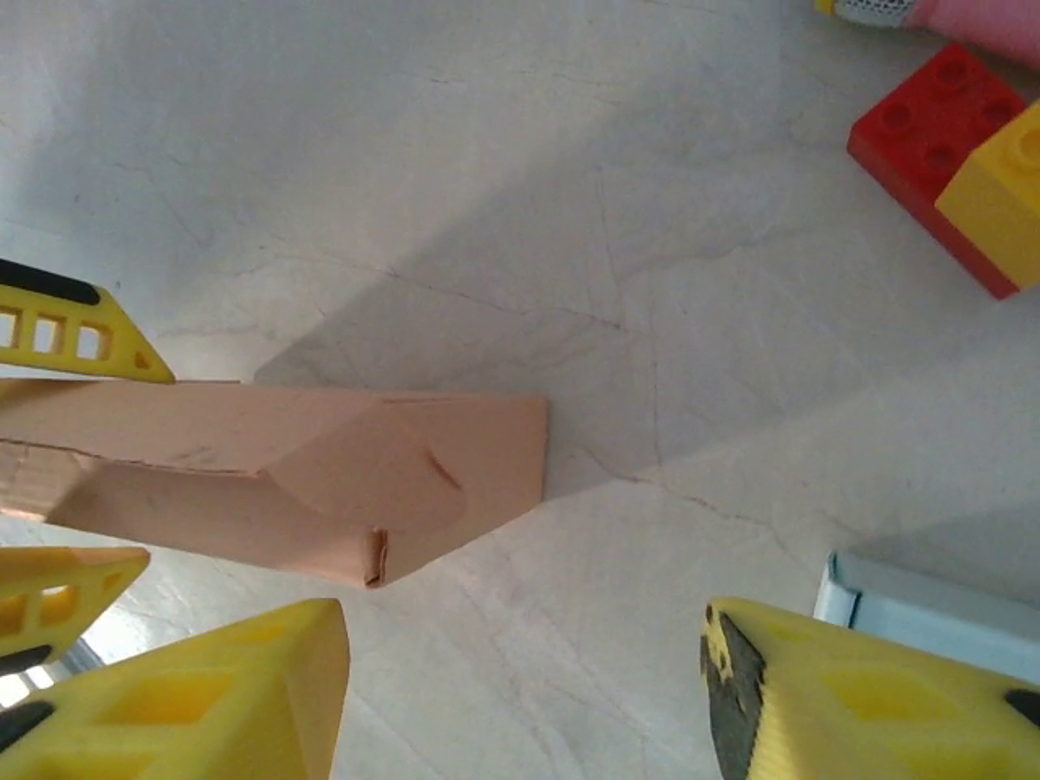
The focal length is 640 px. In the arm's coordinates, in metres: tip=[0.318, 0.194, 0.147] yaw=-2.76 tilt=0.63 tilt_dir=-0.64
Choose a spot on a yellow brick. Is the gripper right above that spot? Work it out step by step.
Yellow brick: at (1006, 199)
Where the gripper would land: (661, 517)
Error right in the image ≈ 0.086 m
Error up in the image ≈ 0.080 m
Image right, in the arm's axes = (cos(yaw), sin(yaw)) = (cos(-2.76), sin(-2.76)) = (-0.928, -0.372)
Image up, in the arm's axes = (-sin(yaw), cos(yaw)) = (0.372, -0.928)
Move = error right · image right + error up · image up = 0.086 · (-0.928, -0.372) + 0.080 · (0.372, -0.928) = (-0.050, -0.106) m
New position = tip + move = (0.318, 0.194) + (-0.050, -0.106) = (0.268, 0.088) m
Distance to move = √((-0.050)² + (-0.106)²) = 0.117 m
Lined up (within 0.02 m)? 0.117 ≥ 0.02, so no
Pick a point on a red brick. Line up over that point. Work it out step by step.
Red brick: at (930, 137)
Where the gripper would land: (661, 517)
Error right in the image ≈ 0.079 m
Error up in the image ≈ 0.108 m
Image right, in the arm's axes = (cos(yaw), sin(yaw)) = (cos(-2.76), sin(-2.76)) = (-0.928, -0.372)
Image up, in the arm's axes = (-sin(yaw), cos(yaw)) = (0.372, -0.928)
Move = error right · image right + error up · image up = 0.079 · (-0.928, -0.372) + 0.108 · (0.372, -0.928) = (-0.033, -0.130) m
New position = tip + move = (0.318, 0.194) + (-0.033, -0.130) = (0.285, 0.064) m
Distance to move = √((-0.033)² + (-0.130)²) = 0.134 m
Lined up to begin with (within 0.02 m)? 0.134 ≥ 0.02, so no
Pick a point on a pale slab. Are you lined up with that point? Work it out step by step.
Pale slab: at (935, 610)
Where the gripper would land: (661, 517)
Error right in the image ≈ 0.072 m
Error up in the image ≈ -0.015 m
Image right, in the arm's axes = (cos(yaw), sin(yaw)) = (cos(-2.76), sin(-2.76)) = (-0.928, -0.372)
Image up, in the arm's axes = (-sin(yaw), cos(yaw)) = (0.372, -0.928)
Move = error right · image right + error up · image up = 0.072 · (-0.928, -0.372) + (-0.015) · (0.372, -0.928) = (-0.072, -0.013) m
New position = tip + move = (0.318, 0.194) + (-0.072, -0.013) = (0.246, 0.181) m
Distance to move = √((-0.072)² + (-0.013)²) = 0.073 m
Lined up (within 0.02 m)? 0.073 ≥ 0.02, so no
